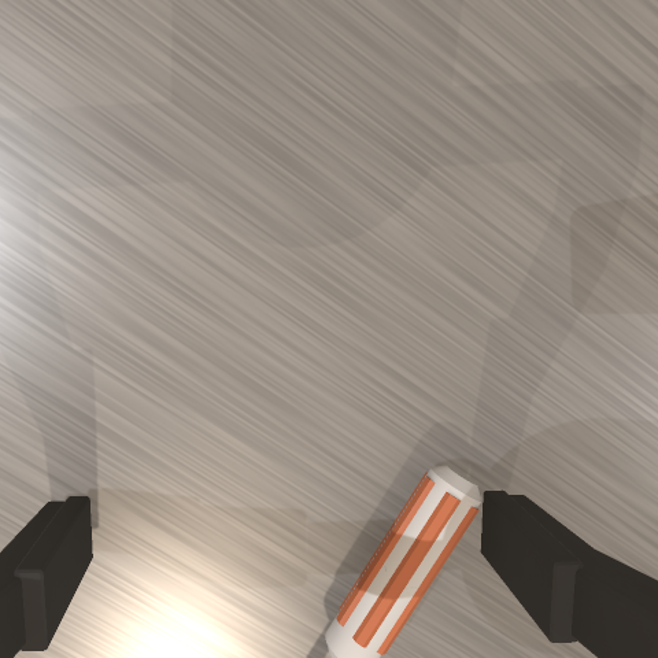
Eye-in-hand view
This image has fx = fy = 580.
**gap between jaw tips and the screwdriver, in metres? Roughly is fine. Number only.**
0.03

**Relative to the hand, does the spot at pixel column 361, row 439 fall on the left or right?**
right

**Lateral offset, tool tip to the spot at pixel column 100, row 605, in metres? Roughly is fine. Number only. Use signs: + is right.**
-0.05

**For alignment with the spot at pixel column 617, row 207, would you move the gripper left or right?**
right

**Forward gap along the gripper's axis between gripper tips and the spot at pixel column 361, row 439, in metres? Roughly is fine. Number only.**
0.01

